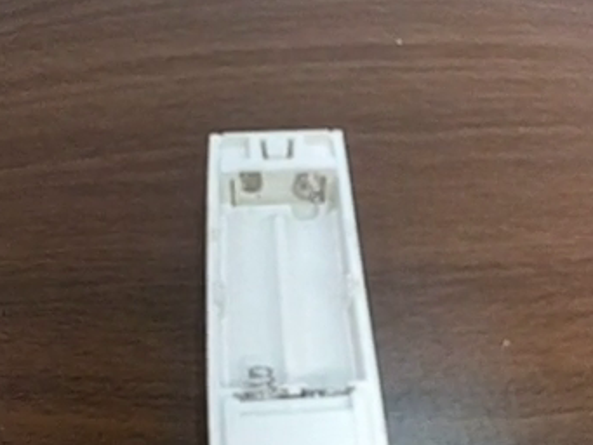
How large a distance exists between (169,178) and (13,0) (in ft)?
0.366

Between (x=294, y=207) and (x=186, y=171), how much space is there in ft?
0.143

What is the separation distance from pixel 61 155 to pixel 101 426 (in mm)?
75

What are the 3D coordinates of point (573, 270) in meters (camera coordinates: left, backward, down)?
(-0.069, -0.135, 0.012)

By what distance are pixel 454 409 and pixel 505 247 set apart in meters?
0.044

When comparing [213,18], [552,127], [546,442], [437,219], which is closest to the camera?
[546,442]

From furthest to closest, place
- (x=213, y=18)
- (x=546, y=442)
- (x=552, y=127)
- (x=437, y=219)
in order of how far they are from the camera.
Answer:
(x=213, y=18) → (x=552, y=127) → (x=437, y=219) → (x=546, y=442)

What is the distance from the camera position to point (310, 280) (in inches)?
4.21

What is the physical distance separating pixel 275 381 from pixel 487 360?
0.053 meters

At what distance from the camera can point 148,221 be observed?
139mm

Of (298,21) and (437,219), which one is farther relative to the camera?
(298,21)

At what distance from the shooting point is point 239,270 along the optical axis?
0.107 meters

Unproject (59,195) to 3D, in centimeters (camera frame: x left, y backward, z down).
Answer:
(6.1, -14.2, -0.7)

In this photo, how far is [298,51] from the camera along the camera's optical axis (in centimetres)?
17.5

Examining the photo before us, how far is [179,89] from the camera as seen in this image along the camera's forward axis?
164 millimetres

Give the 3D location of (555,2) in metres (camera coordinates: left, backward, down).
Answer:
(-0.100, -0.202, -0.087)

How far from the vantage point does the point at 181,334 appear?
0.404ft

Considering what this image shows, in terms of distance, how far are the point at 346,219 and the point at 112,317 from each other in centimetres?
5.6

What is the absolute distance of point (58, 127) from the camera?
155 mm

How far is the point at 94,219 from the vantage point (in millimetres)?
139

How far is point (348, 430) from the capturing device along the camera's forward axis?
9.1 cm

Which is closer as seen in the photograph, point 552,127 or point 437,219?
point 437,219

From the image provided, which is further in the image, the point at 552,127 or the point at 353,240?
the point at 552,127
